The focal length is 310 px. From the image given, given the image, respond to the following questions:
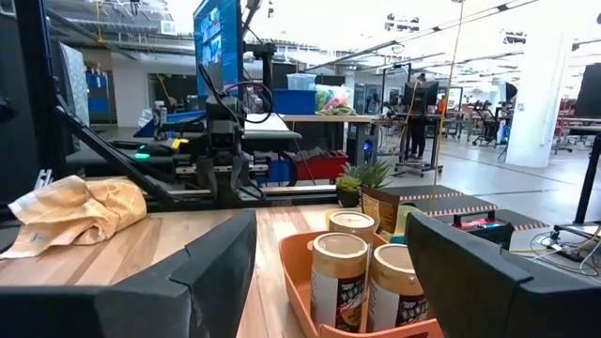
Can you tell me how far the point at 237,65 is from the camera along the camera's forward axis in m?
0.923

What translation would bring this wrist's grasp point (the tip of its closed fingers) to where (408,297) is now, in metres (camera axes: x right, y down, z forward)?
(0.086, 0.098, 0.169)

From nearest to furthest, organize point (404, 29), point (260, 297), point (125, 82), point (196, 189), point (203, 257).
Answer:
1. point (203, 257)
2. point (260, 297)
3. point (196, 189)
4. point (125, 82)
5. point (404, 29)

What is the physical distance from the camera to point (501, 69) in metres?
5.930

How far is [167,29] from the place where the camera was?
5.112 m

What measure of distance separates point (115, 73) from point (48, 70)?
534.6cm

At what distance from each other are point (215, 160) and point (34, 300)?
1.805ft

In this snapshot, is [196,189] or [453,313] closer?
[453,313]

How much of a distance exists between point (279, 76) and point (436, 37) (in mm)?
4598

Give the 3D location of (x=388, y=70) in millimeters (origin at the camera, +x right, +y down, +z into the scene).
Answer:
(1643, -1945, 5943)

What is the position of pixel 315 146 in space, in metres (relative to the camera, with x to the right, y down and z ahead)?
(0.109, -0.236, 3.082)

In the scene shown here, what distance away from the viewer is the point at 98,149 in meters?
0.652

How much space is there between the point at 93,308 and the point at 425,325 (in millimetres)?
281

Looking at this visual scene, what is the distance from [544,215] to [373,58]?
4.008 m

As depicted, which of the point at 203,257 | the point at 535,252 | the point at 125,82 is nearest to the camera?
the point at 203,257

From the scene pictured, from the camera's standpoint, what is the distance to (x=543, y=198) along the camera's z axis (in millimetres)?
3776

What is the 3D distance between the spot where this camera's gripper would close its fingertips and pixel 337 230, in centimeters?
28.3

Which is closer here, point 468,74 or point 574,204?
point 574,204

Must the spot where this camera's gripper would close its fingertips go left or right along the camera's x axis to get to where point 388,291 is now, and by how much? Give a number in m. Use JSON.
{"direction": "right", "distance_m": 0.069}

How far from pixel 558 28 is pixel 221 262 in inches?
259.80

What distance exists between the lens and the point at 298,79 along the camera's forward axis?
2.477 metres

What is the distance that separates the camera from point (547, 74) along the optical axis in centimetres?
491.5

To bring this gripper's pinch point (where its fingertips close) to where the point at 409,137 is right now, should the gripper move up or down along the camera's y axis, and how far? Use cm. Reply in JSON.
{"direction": "up", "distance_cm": 59.9}

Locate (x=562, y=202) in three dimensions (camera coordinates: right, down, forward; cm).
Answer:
(312.9, 38.9, 366.0)

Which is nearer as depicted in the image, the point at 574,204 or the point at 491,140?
the point at 574,204

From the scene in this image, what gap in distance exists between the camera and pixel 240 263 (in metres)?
0.087

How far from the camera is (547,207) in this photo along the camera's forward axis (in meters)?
3.444
